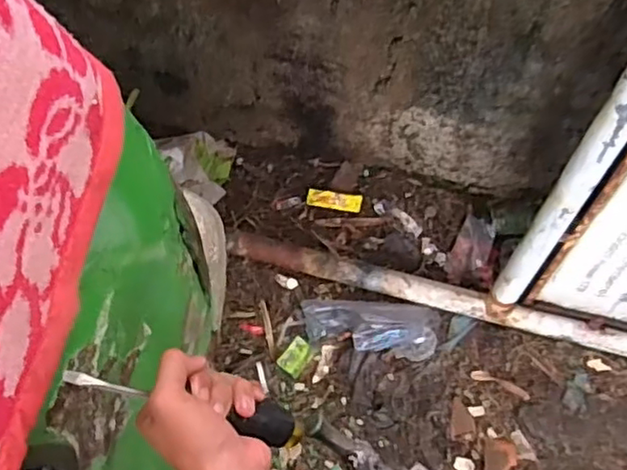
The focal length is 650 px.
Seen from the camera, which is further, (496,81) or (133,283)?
(496,81)

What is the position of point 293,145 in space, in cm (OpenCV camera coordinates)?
(-4.7, -20.4, 150.5)

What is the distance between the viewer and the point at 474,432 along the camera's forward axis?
53.47 inches

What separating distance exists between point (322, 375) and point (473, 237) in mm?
447

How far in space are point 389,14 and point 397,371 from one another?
72.5 centimetres

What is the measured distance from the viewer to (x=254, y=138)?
1526mm

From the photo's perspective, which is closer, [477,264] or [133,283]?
[133,283]

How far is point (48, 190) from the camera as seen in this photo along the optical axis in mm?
343

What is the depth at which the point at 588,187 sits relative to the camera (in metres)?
1.07

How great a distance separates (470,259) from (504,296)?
0.16m

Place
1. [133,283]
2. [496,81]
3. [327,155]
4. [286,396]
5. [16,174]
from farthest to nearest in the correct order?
[327,155] → [286,396] → [496,81] → [133,283] → [16,174]

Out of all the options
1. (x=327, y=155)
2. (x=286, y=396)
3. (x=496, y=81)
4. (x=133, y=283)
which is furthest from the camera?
(x=327, y=155)

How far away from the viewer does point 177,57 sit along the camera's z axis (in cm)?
134.5

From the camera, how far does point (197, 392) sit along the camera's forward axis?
427 mm

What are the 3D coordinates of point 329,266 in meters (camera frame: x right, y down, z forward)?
(0.033, 0.068, 1.399)

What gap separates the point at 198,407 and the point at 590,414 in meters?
1.17

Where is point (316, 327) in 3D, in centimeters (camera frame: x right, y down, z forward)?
(0.6, 20.6, 143.4)

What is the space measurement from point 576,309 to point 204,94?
0.90 metres

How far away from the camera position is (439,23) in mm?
1103

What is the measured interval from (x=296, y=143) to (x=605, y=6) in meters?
0.68

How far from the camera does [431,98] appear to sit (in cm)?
126.5

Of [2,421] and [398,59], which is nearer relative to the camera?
[2,421]

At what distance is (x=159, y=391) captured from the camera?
0.41 metres
